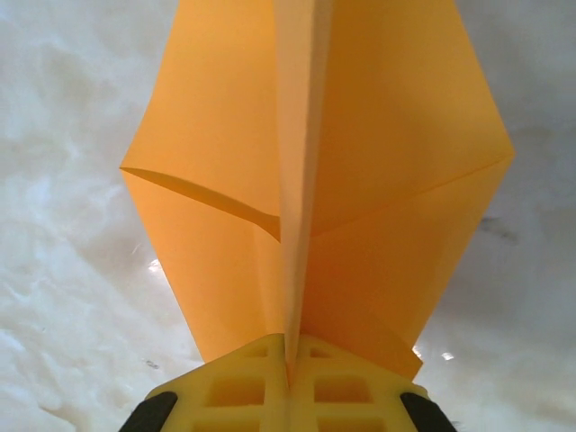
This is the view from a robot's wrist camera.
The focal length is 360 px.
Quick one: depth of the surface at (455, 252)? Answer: 0.10m
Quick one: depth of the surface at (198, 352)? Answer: 0.14m
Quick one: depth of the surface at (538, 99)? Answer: 0.10m
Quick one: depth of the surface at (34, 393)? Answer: 0.16m
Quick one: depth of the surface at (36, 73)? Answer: 0.13m
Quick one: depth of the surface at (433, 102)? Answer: 0.10m
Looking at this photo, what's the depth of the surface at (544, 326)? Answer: 0.11m
